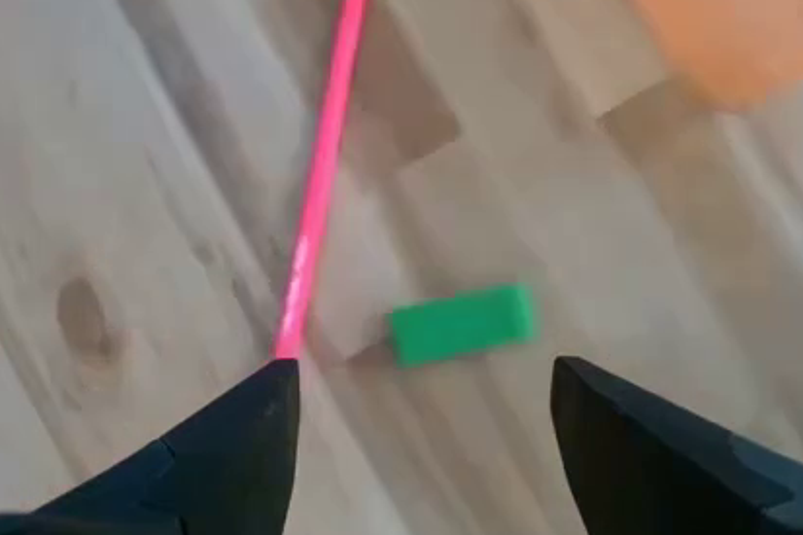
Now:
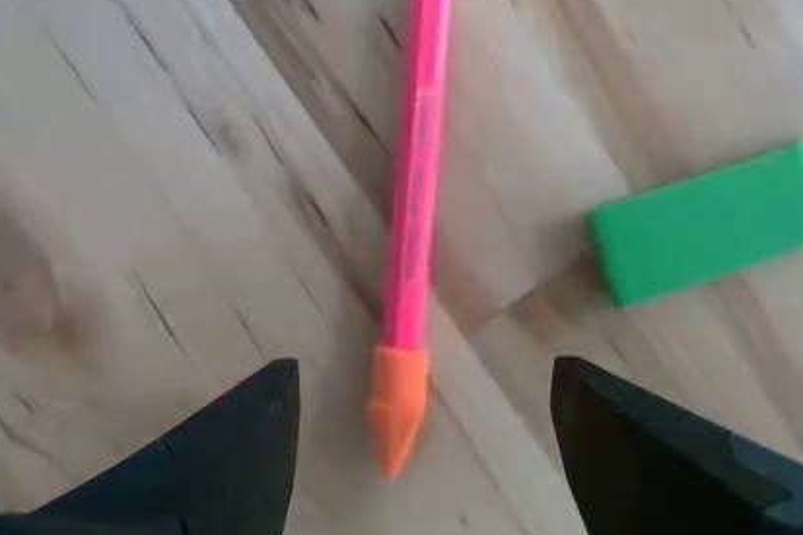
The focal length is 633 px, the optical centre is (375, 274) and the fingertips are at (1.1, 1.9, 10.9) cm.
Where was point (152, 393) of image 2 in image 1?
[149, 398]
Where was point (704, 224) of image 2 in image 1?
[454, 323]
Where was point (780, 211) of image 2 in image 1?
[498, 318]
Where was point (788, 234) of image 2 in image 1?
[502, 331]
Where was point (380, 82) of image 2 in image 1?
[288, 231]
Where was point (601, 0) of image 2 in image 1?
[414, 198]
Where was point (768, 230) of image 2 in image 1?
[491, 328]
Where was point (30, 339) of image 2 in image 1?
[89, 359]
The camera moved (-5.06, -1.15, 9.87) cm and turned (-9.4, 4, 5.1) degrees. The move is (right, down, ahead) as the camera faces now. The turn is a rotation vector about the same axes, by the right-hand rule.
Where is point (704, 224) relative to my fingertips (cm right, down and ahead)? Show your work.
In image 1: (454, 323)
Lens distortion: small
Corrected for the turn = (454, 323) rotated by (9.4, -4, -5.1) degrees = (409, 214)
Disparity in x = 409 - 704 = -295 px
Pixels from centre = 409 - 375 = 34 px
Depth = (focal length * move right - pixels from centre * move ahead) / disparity = (633 * (-5.06) - 34 * 9.87) / (-295) = (-3202.98 - 335.58) / (-295) = -3538.56 / (-295) = 12.0 cm
Right of the camera = (x - centre x) * depth / focal length = (704 - 375) * 12.0 / 633 = 6.2 cm
Down from the camera = (y - centre y) * depth / focal length = (224 - 274) * 12.0 / 633 = -0.9 cm
Offset = (right, down, depth) - fingertips = (6.2, -0.9, 12.0) - (1.1, 1.9, 10.9) = (5.1, -2.8, 1.1) cm
Is that point where the fingertips would close? no
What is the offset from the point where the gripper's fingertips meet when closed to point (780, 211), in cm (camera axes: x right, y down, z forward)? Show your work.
In image 1: (498, 318)
Lens distortion: small
Corrected for the turn = (498, 318) rotated by (9.4, -4, -5.1) degrees = (452, 205)
Disparity in x = 452 - 780 = -328 px
Pixels from centre = 452 - 375 = 77 px
Depth = (focal length * move right - pixels from centre * move ahead) / disparity = (633 * (-5.06) - 77 * 9.87) / (-328) = (-3202.98 - 759.99) / (-328) = -3962.97 / (-328) = 12.1 cm
Right of the camera = (x - centre x) * depth / focal length = (780 - 375) * 12.1 / 633 = 7.7 cm
Down from the camera = (y - centre y) * depth / focal length = (211 - 274) * 12.1 / 633 = -1.2 cm
Offset = (right, down, depth) - fingertips = (7.7, -1.2, 12.1) - (1.1, 1.9, 10.9) = (6.6, -3.1, 1.2) cm
Is that point where the fingertips would close? no
